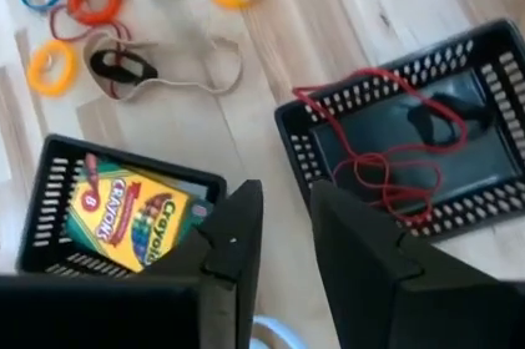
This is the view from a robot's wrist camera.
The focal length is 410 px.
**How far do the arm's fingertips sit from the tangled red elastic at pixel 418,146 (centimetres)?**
About 21.5 centimetres.

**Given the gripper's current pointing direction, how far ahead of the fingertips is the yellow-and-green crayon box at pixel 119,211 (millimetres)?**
About 177 millimetres.

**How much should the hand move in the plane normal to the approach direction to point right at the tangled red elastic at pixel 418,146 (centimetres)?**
Right by 11.2 centimetres; down by 6.0 centimetres.

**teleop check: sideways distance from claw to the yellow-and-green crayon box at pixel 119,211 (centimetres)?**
Left by 11.3 centimetres.

